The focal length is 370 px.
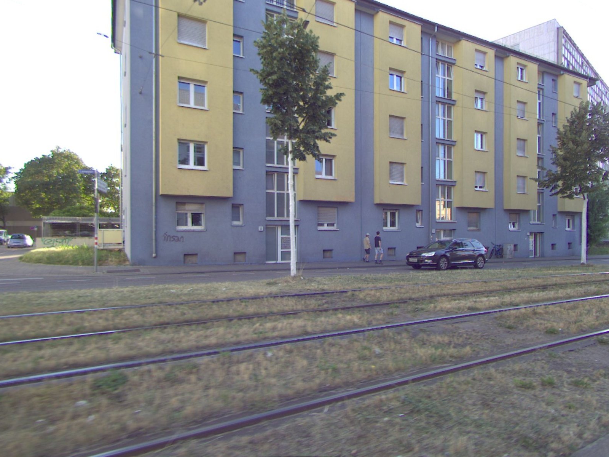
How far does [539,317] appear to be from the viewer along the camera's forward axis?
592cm

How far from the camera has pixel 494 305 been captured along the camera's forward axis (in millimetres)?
6802

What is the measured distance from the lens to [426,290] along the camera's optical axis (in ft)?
27.7

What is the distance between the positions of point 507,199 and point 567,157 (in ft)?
35.4

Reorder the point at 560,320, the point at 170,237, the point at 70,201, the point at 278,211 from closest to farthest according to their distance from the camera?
the point at 560,320 < the point at 170,237 < the point at 278,211 < the point at 70,201

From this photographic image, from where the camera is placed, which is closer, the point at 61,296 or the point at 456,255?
the point at 61,296

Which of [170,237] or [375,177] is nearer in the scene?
[170,237]

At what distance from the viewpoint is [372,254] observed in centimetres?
2171

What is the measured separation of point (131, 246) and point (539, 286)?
15.7m

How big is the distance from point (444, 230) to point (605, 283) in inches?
670

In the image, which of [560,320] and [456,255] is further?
[456,255]

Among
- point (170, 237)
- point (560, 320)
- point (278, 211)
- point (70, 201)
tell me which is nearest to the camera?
point (560, 320)

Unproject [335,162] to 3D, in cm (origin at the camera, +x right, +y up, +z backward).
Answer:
(174, 360, -2133)

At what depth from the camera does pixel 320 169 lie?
21193mm

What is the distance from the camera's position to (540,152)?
3145 cm

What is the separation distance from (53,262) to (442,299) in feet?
52.3

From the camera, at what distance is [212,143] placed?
59.3ft

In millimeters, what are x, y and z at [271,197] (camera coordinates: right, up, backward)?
(-1767, 1625, -20418)

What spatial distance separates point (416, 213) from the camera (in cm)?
2545

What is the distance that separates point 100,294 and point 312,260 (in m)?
13.7

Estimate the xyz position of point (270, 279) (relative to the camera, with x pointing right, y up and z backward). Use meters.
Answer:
(-0.93, -1.37, -10.38)

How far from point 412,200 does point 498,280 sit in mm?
14167

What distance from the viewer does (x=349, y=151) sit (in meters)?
21.7
